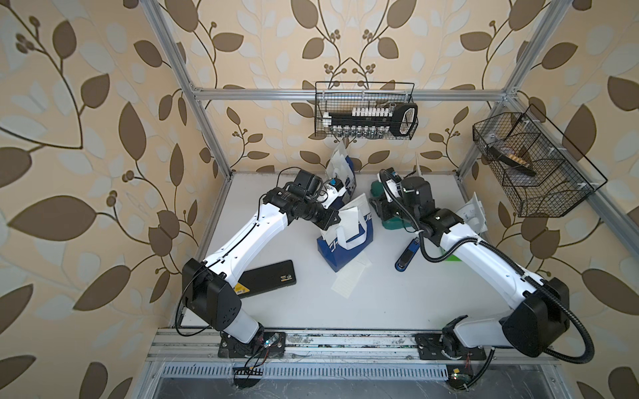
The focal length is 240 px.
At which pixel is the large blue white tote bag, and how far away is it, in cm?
(340, 164), 100.8 cm
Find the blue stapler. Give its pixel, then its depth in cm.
(410, 251), 92.2 cm
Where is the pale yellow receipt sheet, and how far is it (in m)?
(345, 278), 0.896 m
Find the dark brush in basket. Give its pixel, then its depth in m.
(513, 161), 0.759 m
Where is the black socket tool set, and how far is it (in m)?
(397, 119), 0.853 m
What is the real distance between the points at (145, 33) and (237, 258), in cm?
79.3
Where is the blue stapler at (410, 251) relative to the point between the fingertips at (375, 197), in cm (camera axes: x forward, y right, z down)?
11.7, 15.5, 20.3
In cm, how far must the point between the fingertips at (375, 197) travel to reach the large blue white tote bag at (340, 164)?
26.6
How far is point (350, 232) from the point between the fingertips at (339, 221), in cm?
5.0
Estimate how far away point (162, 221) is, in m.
0.795
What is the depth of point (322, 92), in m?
0.909
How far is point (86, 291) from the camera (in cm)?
55.5
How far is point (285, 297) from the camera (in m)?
0.866
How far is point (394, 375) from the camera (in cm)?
71.2
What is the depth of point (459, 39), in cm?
80.3
